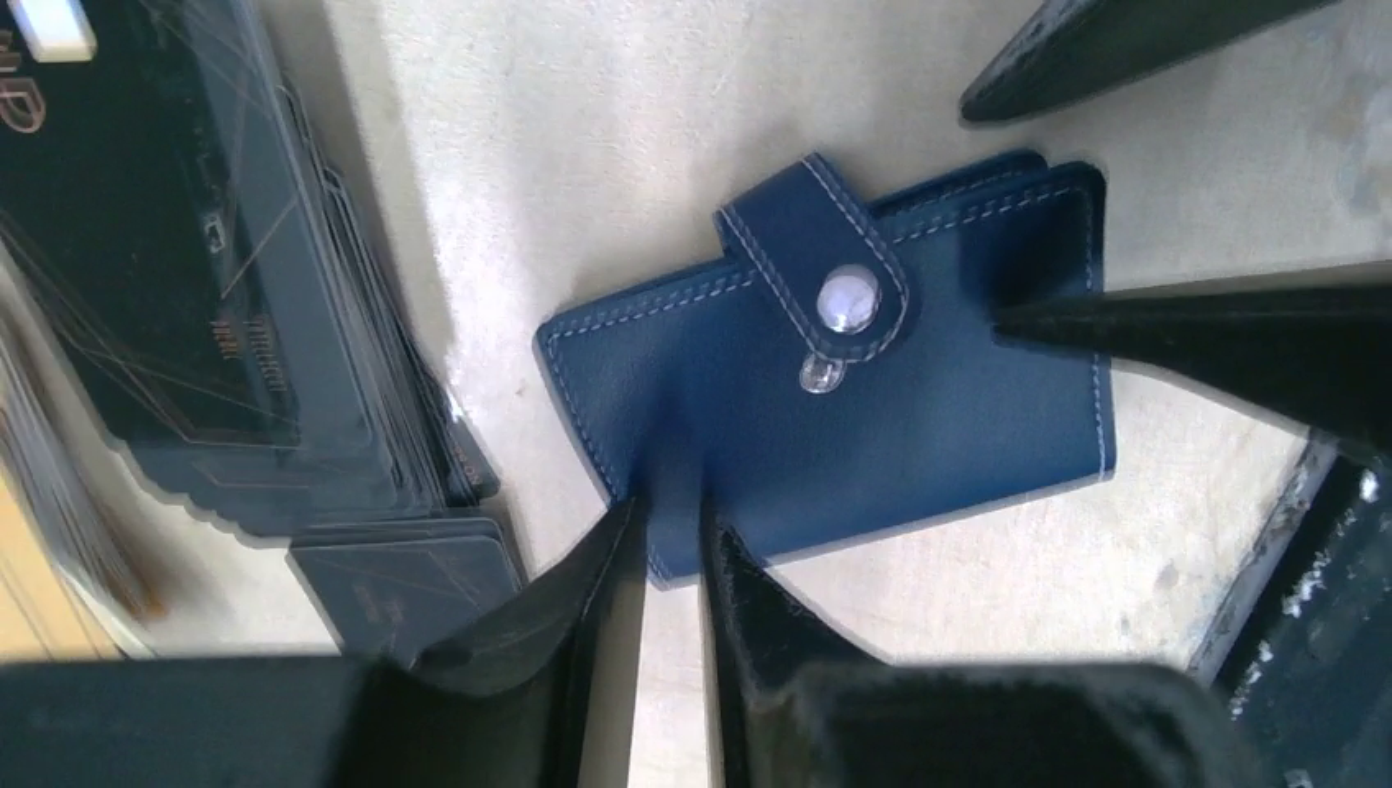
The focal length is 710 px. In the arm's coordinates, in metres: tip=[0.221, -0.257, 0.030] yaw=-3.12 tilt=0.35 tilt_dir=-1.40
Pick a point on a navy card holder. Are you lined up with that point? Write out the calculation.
Navy card holder: at (842, 468)
Spot straight below the gripper: (671, 497)
Gap right in the image ≈ 0.036 m
Gap up in the image ≈ 0.009 m
Image right, in the arm's axes = (cos(yaw), sin(yaw)) = (cos(-3.12), sin(-3.12)) = (-1.000, -0.022)
Image up, in the arm's axes = (-sin(yaw), cos(yaw)) = (0.022, -1.000)
Move = gap right × image right + gap up × image up = 0.036 × (-1.000, -0.022) + 0.009 × (0.022, -1.000) = (-0.036, -0.010) m
New position = tip + move = (0.221, -0.257) + (-0.036, -0.010) = (0.185, -0.267) m
Distance to move = √((-0.036)² + (-0.010)²) = 0.037 m
Lined up (within 0.02 m)? 0.037 ≥ 0.02, so no
